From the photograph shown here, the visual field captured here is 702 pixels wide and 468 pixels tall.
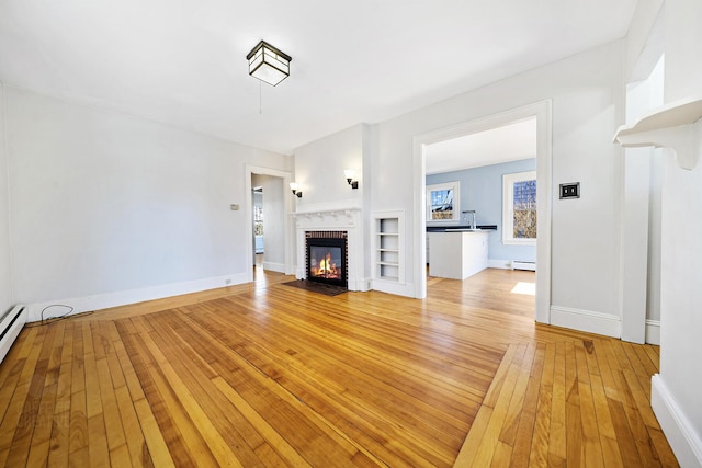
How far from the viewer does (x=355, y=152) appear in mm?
4121

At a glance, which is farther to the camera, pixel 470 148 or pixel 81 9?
pixel 470 148

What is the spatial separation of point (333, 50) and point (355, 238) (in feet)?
8.30

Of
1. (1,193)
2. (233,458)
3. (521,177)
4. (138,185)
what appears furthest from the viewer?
(521,177)

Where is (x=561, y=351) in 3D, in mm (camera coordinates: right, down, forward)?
(1721, 961, 2049)

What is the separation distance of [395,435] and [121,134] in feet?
15.9

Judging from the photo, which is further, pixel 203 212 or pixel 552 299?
pixel 203 212

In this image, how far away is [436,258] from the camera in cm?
532

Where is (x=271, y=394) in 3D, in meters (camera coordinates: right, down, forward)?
(-0.50, 1.01, 1.58)

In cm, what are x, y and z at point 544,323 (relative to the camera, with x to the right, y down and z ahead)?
(201, 93, 260)

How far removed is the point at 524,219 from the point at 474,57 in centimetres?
479

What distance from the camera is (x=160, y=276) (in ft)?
12.8

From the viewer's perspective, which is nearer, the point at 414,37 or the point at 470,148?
the point at 414,37

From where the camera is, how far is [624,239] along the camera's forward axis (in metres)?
2.17

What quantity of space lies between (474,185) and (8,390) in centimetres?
778

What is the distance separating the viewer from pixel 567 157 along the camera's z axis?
2.47 meters

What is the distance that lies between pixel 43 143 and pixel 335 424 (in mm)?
4534

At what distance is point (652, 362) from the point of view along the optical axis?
1.85 metres

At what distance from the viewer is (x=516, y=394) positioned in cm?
154

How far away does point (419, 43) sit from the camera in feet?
7.40

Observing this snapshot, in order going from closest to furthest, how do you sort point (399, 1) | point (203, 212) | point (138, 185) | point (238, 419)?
point (238, 419)
point (399, 1)
point (138, 185)
point (203, 212)

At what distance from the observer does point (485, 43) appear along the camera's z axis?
2266 millimetres

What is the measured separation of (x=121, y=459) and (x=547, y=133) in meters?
3.94
